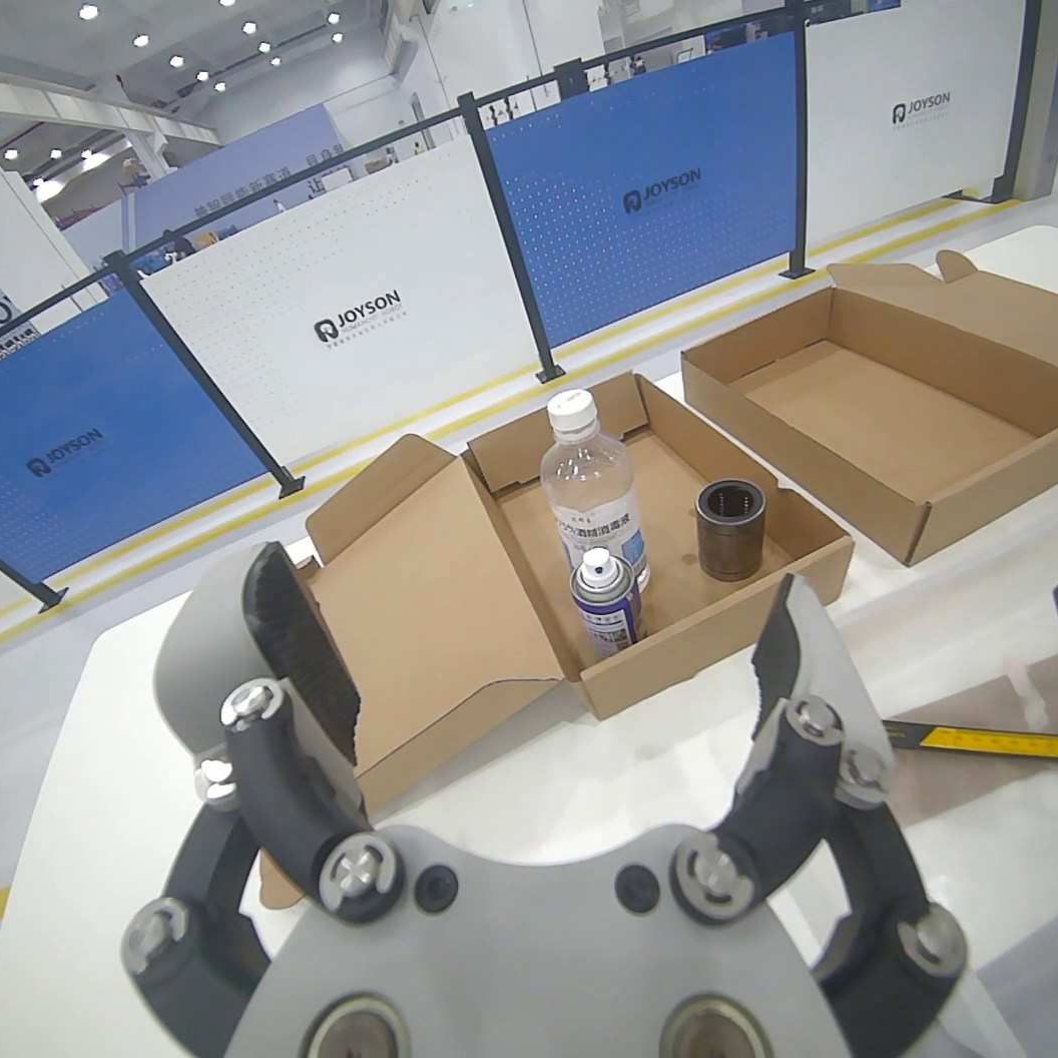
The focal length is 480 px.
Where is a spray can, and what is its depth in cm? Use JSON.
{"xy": [606, 605], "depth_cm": 30.6}
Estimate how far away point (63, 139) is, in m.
2.46
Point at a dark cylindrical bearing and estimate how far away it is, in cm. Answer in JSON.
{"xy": [728, 526], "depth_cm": 35.1}
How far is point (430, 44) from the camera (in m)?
2.23
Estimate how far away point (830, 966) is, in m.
0.06
